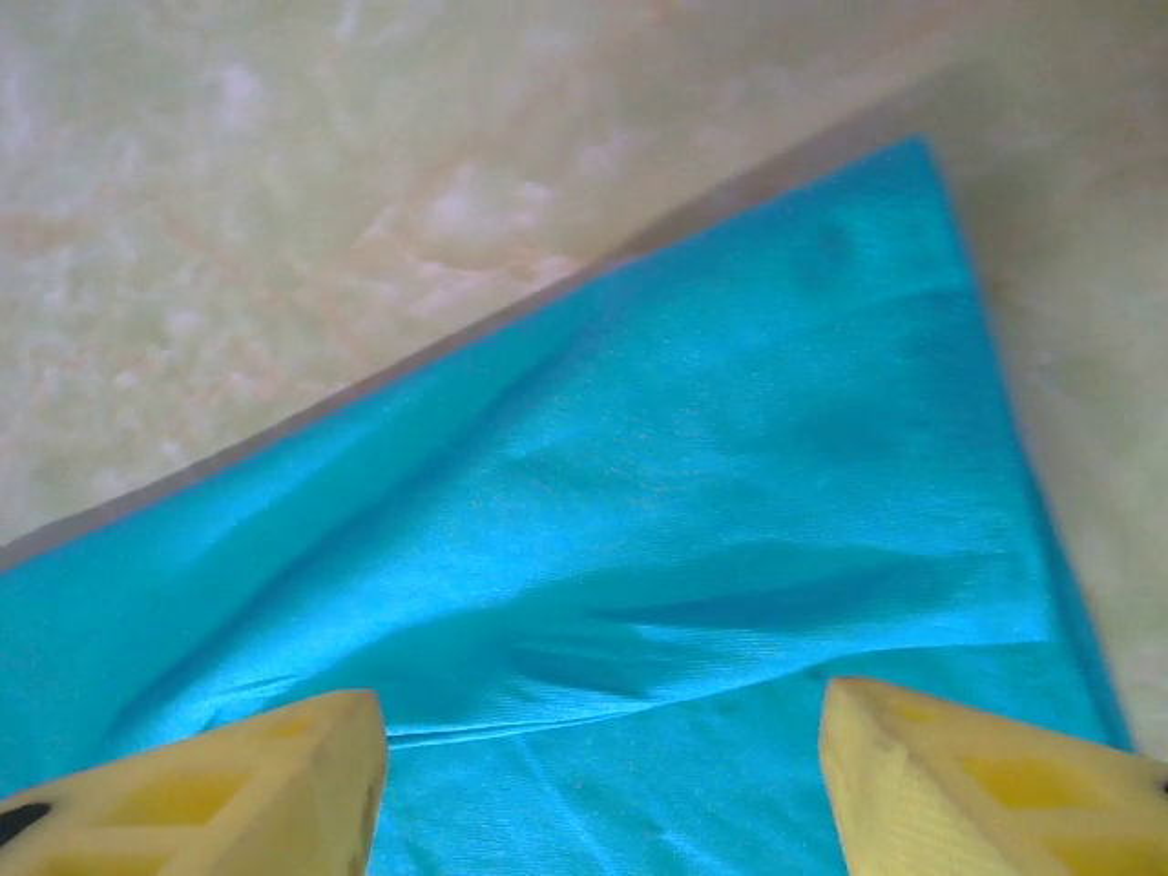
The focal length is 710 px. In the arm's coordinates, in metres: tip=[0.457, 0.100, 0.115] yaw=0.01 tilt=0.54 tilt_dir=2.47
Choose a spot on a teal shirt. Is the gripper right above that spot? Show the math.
Teal shirt: at (692, 566)
Going straight down, the gripper lands at: (756, 547)
Error right in the image ≈ -0.016 m
Error up in the image ≈ -0.007 m
Image right, in the arm's axes = (cos(yaw), sin(yaw)) = (cos(0.01), sin(0.01)) = (1.000, 0.010)
Image up, in the arm's axes = (-sin(yaw), cos(yaw)) = (-0.010, 1.000)
Move = error right × image right + error up × image up = -0.016 × (1.000, 0.010) + (-0.007) × (-0.010, 1.000) = (-0.016, -0.007) m
Goal = tip + move = (0.457, 0.100) + (-0.016, -0.007) = (0.441, 0.093) m
Distance to move = √((-0.016)² + (-0.007)²) = 0.017 m
Lined up (within 0.02 m)? 0.017 < 0.02, so yes
